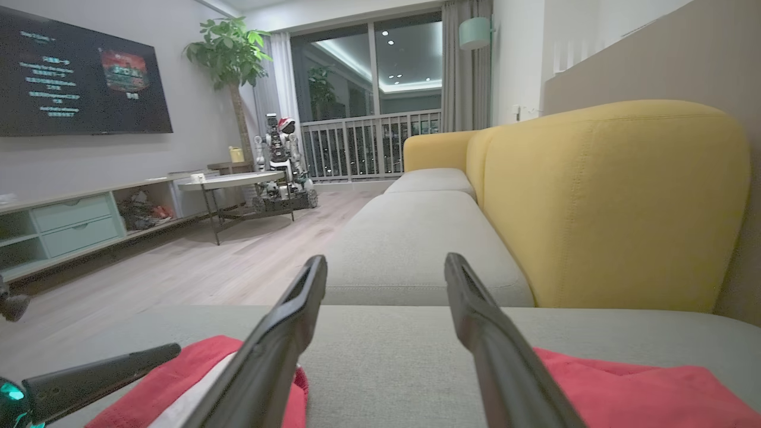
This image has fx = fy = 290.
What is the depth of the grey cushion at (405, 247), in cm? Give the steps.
True size ≈ 48.8 cm
Opposite edges: (328, 247), (506, 248)
Apparent size = √((506 - 328)² + (248 - 247)²) = 178 px
Depth = focal length × true size / apparent size = 290 × 48.8 / 178 = 79.5 cm
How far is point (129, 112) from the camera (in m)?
2.247
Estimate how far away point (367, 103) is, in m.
4.014
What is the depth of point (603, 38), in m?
1.381
